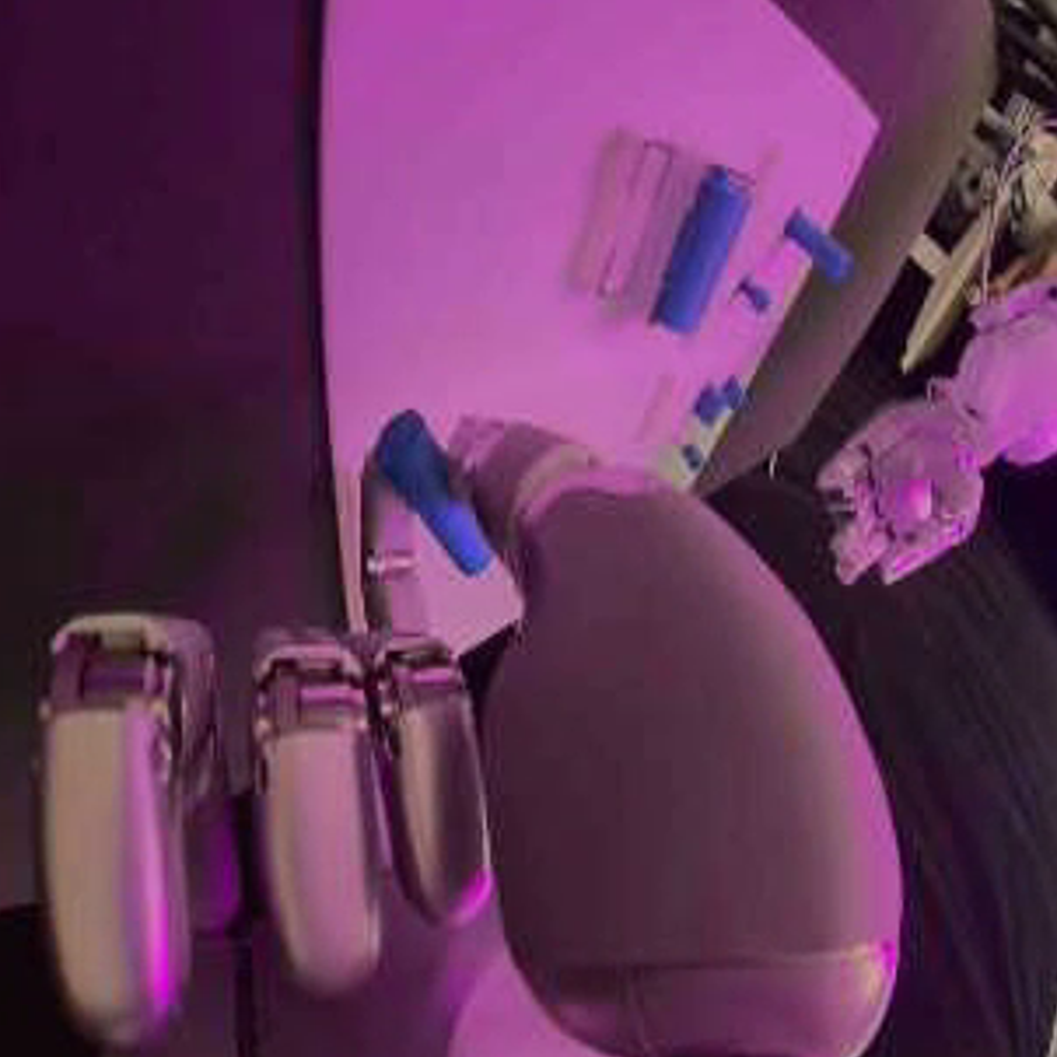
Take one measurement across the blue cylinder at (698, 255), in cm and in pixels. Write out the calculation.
Actual size ≈ 6.6 cm
Opposite edges: (669, 326), (734, 171)
Size in the image = √((734 - 669)² + (326 - 171)²) = 168 px
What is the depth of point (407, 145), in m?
0.112
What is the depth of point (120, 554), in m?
0.148
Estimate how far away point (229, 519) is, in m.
0.170
